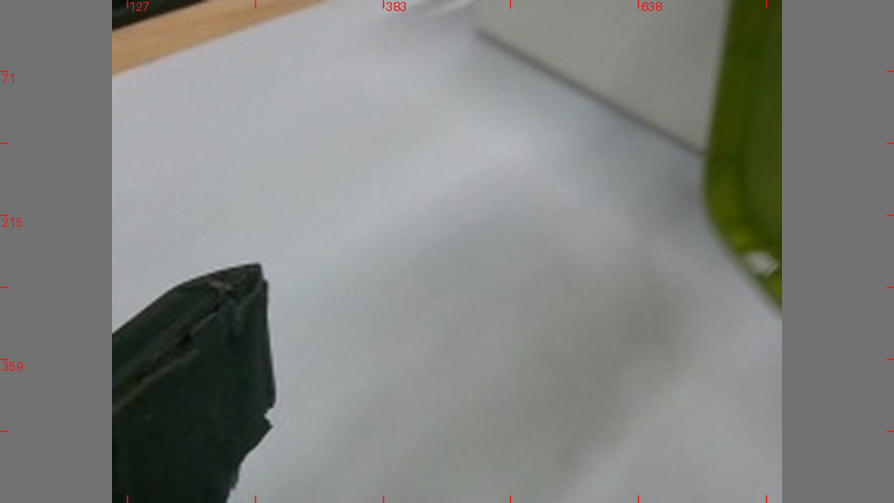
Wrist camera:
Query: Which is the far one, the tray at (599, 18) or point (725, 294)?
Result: The tray at (599, 18) is the farther one.
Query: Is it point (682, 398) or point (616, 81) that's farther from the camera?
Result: The more distant is point (616, 81).
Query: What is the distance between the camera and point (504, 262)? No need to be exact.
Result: Somewhere near 27 centimetres.
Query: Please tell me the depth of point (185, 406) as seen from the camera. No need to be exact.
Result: Estimated at 7 centimetres.
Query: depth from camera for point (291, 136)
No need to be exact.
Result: 33 centimetres.
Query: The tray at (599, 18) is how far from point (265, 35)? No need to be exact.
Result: It's about 21 centimetres.
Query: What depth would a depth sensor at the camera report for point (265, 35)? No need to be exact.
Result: Its depth is about 41 centimetres.
